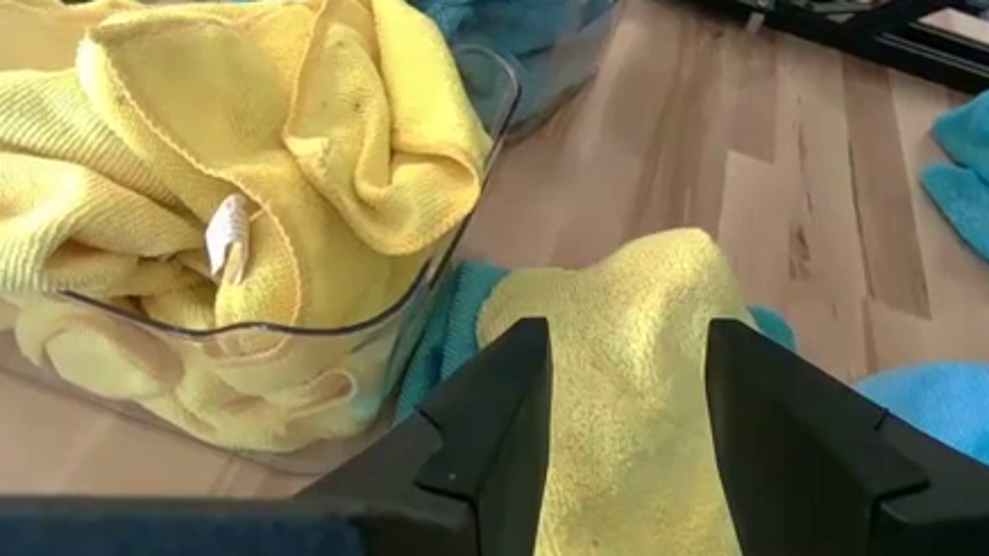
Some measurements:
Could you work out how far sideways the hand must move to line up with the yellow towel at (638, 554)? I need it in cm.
right 1.2 cm
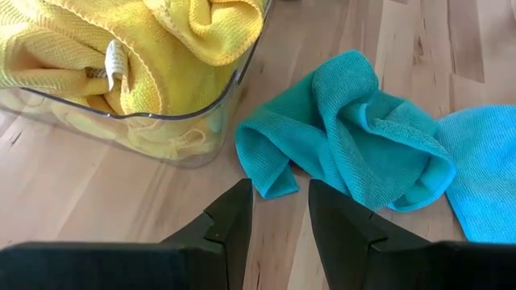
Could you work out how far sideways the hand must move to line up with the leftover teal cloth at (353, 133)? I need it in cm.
right 6.9 cm
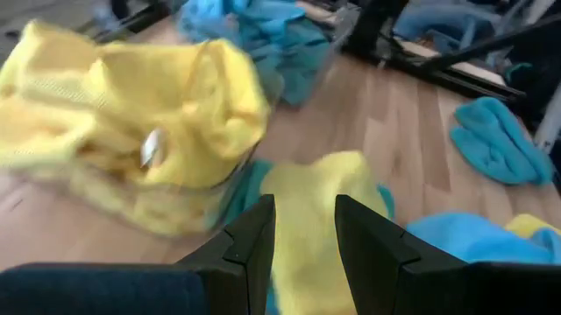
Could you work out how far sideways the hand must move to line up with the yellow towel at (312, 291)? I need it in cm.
right 1.2 cm
